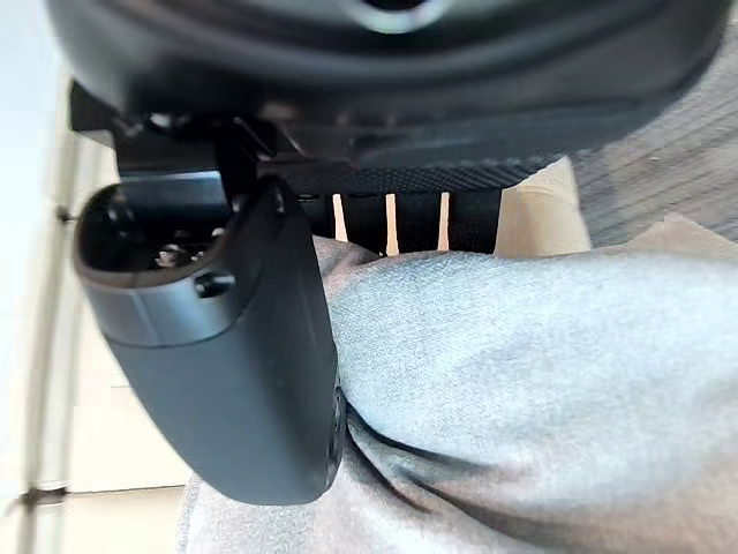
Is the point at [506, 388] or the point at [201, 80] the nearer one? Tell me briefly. It's the point at [201, 80].
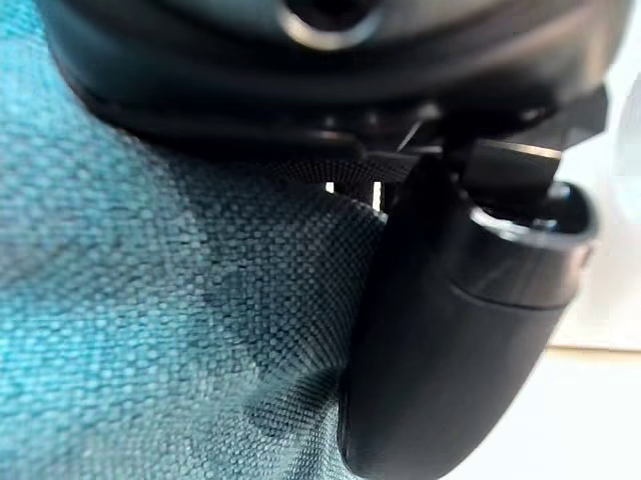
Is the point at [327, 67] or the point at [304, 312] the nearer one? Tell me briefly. It's the point at [327, 67].
